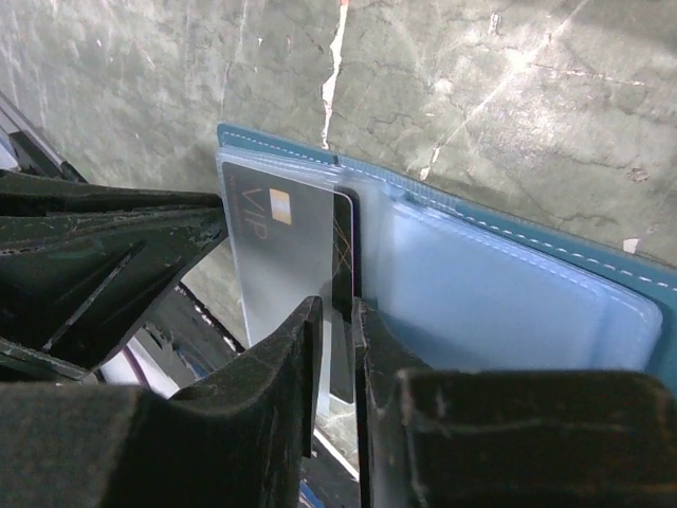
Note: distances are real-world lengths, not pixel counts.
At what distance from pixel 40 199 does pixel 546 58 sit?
0.523 ft

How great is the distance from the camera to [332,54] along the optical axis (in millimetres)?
122

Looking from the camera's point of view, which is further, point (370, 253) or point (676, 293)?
point (370, 253)

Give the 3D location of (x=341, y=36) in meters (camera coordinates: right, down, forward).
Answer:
(0.001, -0.056, 0.117)

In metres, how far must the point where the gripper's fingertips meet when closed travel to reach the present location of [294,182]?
0.04

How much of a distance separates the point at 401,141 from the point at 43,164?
350mm

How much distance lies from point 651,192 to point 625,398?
66mm

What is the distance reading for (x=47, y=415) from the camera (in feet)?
0.11

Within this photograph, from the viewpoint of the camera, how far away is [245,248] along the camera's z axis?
17.8 cm

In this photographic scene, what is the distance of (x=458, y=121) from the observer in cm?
10.4

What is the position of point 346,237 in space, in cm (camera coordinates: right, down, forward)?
(0.3, -0.5, 13.7)

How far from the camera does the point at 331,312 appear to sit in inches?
6.14

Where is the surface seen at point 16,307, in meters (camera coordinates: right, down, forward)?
(-0.109, 0.018, 0.158)

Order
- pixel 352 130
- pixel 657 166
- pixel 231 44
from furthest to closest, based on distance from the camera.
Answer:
pixel 231 44 → pixel 352 130 → pixel 657 166

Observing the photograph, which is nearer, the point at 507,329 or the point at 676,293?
the point at 676,293

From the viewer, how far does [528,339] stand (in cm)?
10.7

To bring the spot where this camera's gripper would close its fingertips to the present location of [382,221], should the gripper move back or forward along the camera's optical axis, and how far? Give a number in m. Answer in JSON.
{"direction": "back", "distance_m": 0.023}

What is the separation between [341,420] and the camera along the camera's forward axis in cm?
20.4

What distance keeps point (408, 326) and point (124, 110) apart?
0.19 meters

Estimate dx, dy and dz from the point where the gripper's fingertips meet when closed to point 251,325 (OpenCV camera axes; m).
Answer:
(-0.038, 0.014, 0.055)

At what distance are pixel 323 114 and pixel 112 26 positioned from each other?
0.433ft

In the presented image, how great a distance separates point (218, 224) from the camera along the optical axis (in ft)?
0.61

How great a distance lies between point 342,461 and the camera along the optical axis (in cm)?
22.0

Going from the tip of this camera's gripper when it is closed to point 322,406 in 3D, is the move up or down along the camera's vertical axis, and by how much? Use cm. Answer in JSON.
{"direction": "down", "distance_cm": 5.2}

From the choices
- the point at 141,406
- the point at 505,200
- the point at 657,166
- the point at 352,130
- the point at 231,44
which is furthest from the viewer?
the point at 231,44

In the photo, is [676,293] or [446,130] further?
[446,130]
